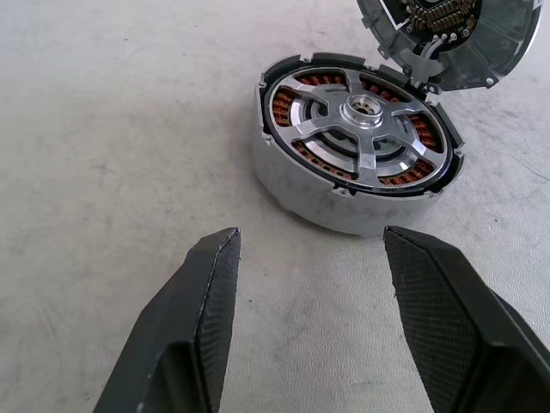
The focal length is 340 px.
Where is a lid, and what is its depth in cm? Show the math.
Pixel: (451, 45)
Opposite edges: (380, 46), (528, 46)
Apparent size = 528 − 380 = 148 px
Actual size ≈ 5.6 cm
Depth = focal length × actual size ÷ apparent size = 340 × 5.6 ÷ 148 = 12.9 cm
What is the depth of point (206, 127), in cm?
15.5
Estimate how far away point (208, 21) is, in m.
0.212
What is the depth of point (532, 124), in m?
0.206
